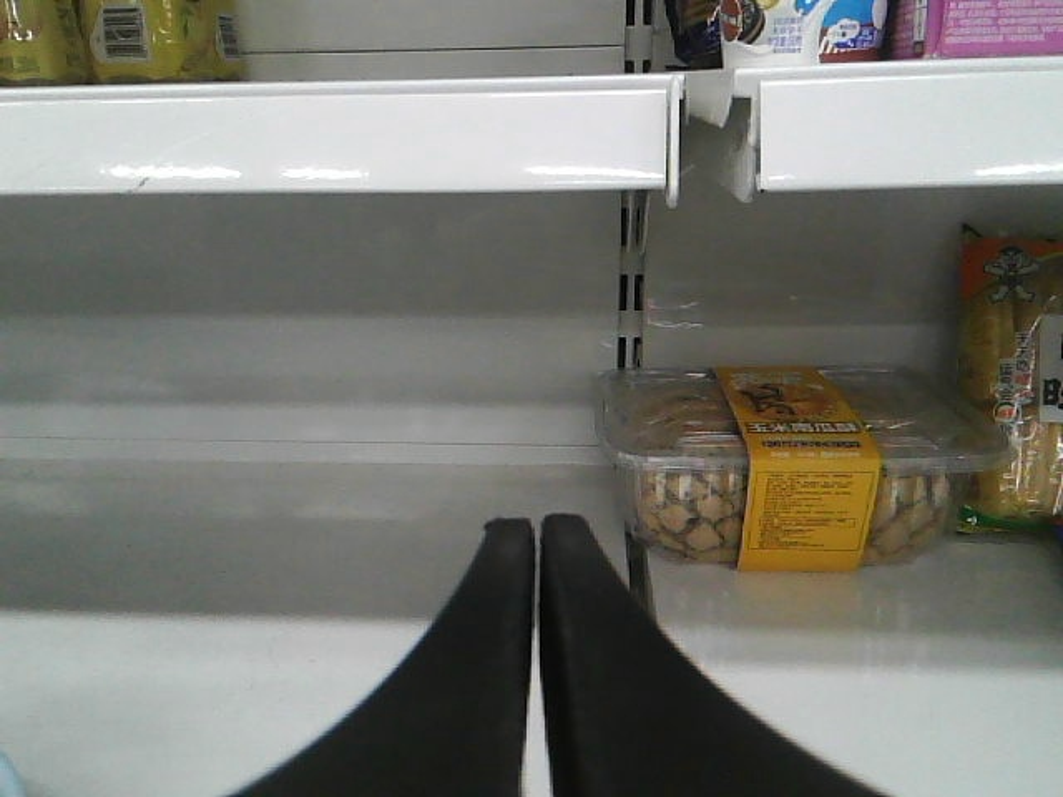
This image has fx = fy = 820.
> Width across the yellow label, please. Tell me briefly.
In reality, the yellow label is 7.3 cm wide.
> In this picture, how far from the camera is the yellow label? Tell me briefly.
The estimated depth of the yellow label from the camera is 47.1 cm.
